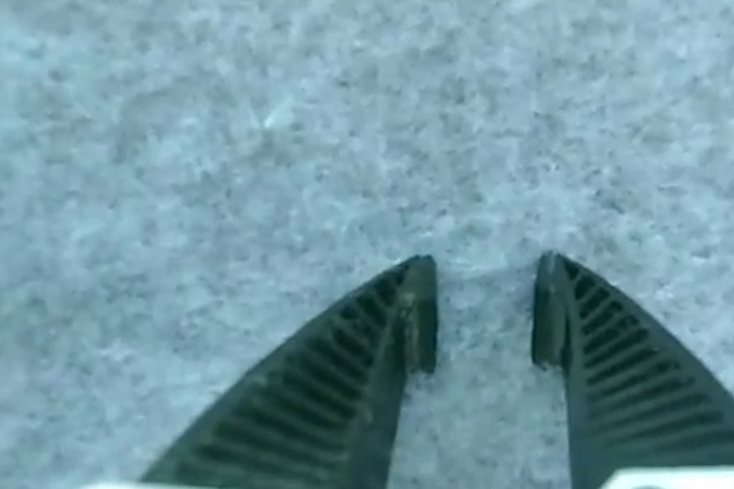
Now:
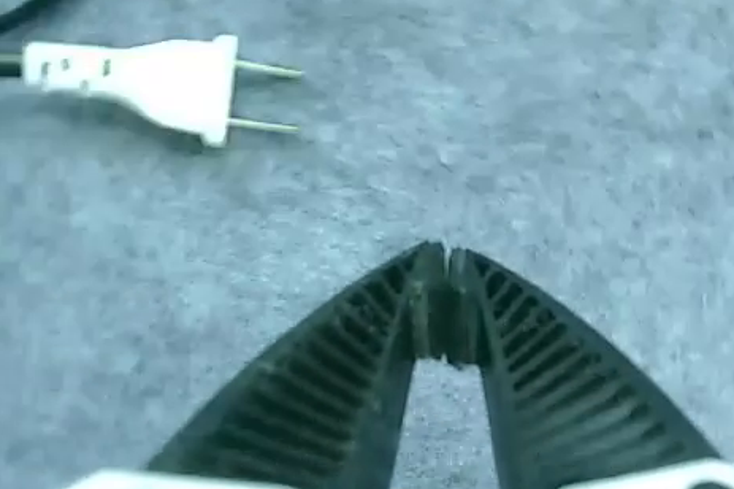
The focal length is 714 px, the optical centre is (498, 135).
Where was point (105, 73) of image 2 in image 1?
out of view
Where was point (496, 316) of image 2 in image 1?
on the gripper
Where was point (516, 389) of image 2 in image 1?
on the gripper
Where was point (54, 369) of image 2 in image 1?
out of view
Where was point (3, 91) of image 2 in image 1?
out of view
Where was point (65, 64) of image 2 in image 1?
out of view
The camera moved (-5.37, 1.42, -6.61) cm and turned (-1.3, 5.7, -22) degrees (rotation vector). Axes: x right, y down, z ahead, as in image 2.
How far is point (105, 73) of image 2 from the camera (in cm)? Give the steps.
Match in image 1: out of view, so can't triangulate
Depth by eye ≈ 14.8 cm
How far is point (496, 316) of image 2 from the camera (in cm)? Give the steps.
Match in image 1: it moves with the camera, so can't triangulate
Depth by eye ≈ 11.1 cm
